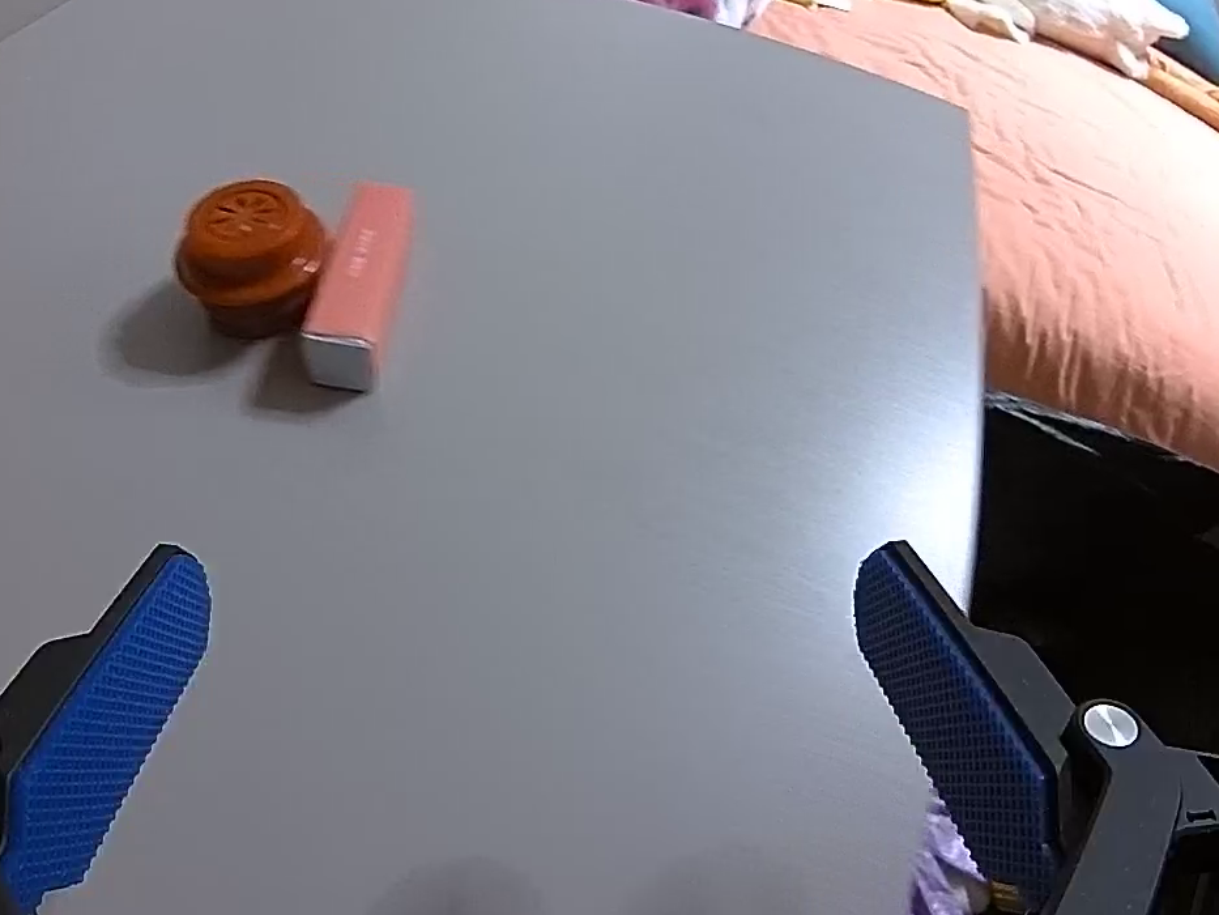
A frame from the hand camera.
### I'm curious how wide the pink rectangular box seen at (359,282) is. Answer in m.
About 0.023m.

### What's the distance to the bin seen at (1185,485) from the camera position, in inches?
Roughly 13.2in.

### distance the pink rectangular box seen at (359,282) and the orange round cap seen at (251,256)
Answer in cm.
Looks like 3.1cm.

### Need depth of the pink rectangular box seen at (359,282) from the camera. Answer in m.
About 0.217m.

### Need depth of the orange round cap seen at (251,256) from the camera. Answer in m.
The depth is 0.204m.

